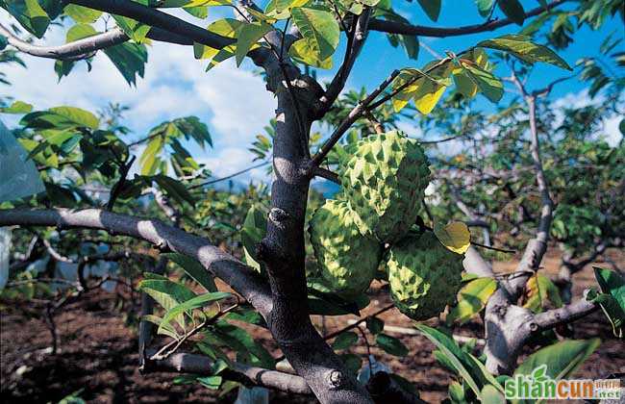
Input: The green leaf at pixel (525, 49) and the green sugar apple at pixel (386, 184): which of them is farther from the lens?
Output: The green sugar apple.
Input: To pick up the green sugar apple at pixel (386, 184), how wide is it across in millimetres?
Output: 92 mm.
Input: I'd like the distance from the camera to the twig at pixel (188, 335). Report lengths in millimetres.
Output: 567 mm.
